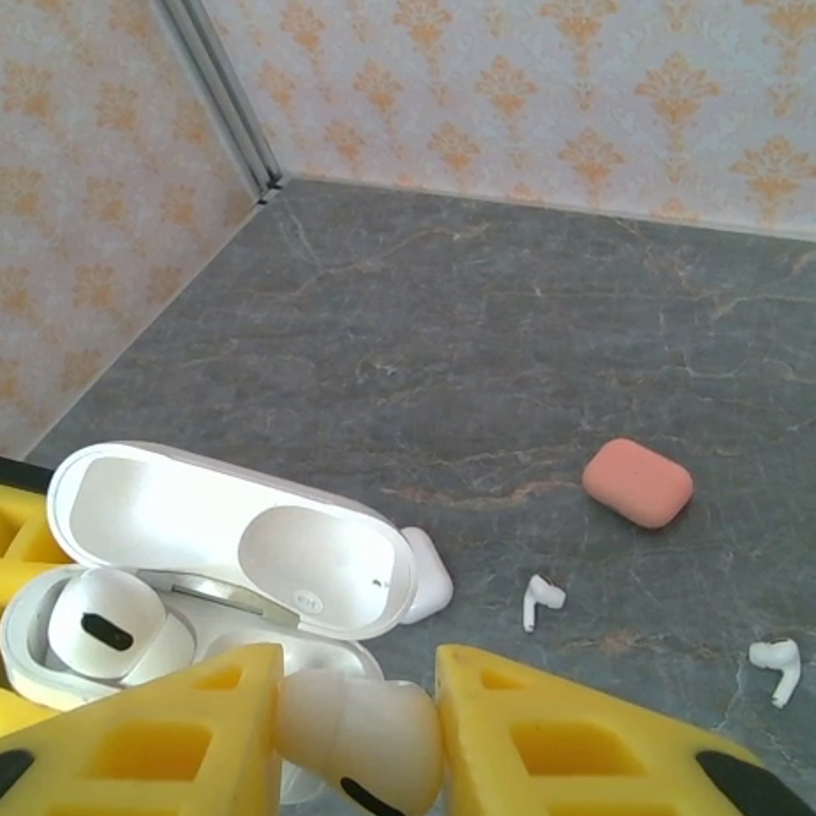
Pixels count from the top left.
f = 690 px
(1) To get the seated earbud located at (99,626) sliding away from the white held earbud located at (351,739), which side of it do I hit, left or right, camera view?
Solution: right
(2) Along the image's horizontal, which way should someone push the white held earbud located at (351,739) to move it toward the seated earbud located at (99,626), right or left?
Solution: left
